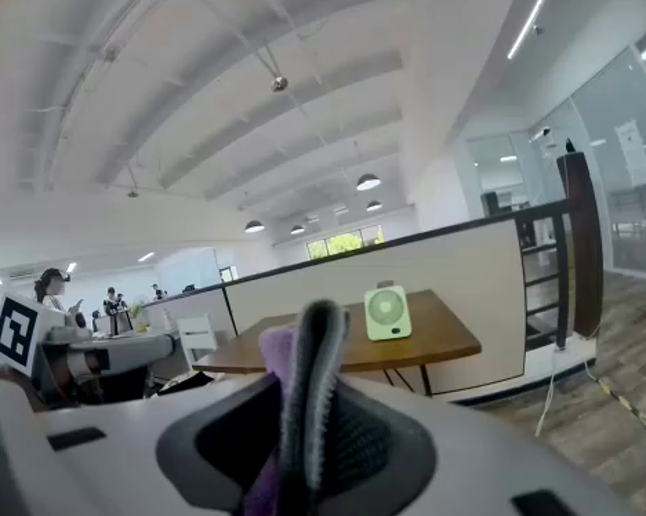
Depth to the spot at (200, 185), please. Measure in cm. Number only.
464.0
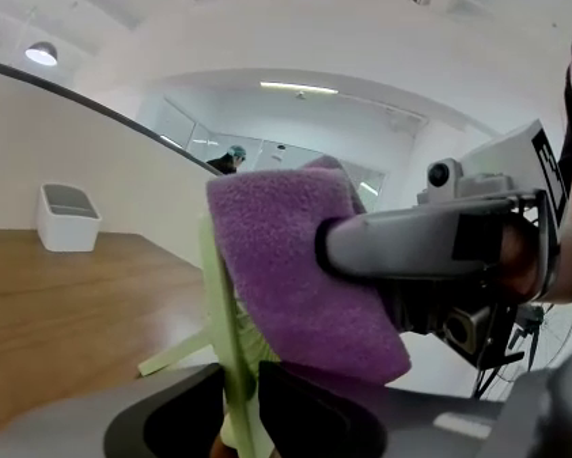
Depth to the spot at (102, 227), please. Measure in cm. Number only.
35.7
